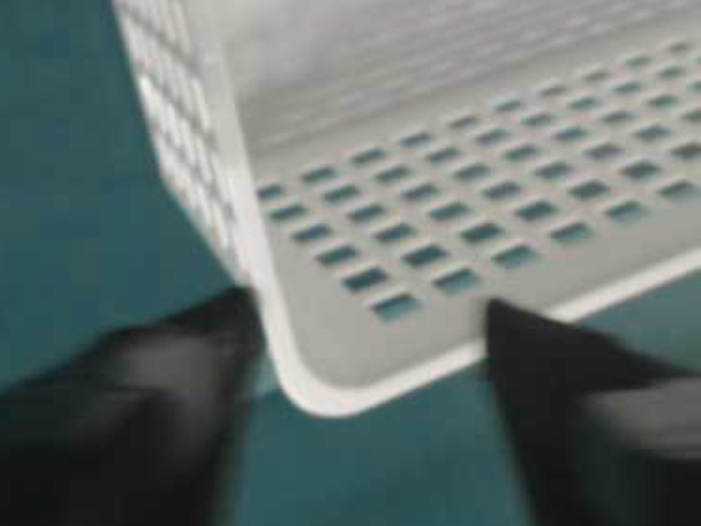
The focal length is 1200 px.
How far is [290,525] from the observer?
1.286 ft

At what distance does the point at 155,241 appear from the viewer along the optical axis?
347 millimetres

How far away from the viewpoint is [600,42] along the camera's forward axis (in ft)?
1.228

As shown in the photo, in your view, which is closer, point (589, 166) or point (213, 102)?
point (213, 102)

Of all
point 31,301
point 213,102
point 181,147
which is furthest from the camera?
point 31,301

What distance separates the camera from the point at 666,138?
1.029 feet

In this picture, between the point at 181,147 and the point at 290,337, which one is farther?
the point at 181,147

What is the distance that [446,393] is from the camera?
40.3 centimetres

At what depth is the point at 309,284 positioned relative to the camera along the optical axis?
27.9cm

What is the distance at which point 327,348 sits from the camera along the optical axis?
0.253m

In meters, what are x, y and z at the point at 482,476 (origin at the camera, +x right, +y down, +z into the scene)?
(0.046, 0.075, 0.421)

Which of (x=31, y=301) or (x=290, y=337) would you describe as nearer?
(x=290, y=337)

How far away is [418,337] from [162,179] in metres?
0.119

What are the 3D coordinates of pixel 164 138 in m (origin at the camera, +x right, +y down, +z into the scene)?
(-0.048, -0.032, 0.310)

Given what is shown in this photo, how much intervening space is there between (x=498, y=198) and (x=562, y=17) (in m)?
0.087

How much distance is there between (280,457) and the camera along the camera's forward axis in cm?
38.3

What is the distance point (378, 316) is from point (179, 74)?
2.67 inches

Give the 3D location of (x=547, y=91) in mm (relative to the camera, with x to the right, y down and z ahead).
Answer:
(60, -52, 360)

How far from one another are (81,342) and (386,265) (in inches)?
4.35

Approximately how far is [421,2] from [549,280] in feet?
0.394

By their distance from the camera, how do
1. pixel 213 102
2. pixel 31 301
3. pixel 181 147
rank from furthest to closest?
1. pixel 31 301
2. pixel 181 147
3. pixel 213 102

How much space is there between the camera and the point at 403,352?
0.247 meters

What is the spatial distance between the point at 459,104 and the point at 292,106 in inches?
1.98
